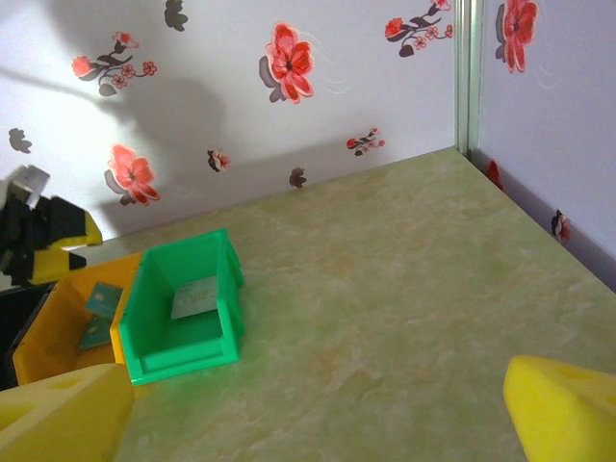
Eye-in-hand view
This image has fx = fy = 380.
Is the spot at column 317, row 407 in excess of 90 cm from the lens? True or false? False.
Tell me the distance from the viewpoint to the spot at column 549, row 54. 44.6 cm from the camera.
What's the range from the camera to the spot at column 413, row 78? Maybe 63.0 cm.
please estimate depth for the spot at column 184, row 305 The camera is 50.7 cm from the spot at column 184, row 305.
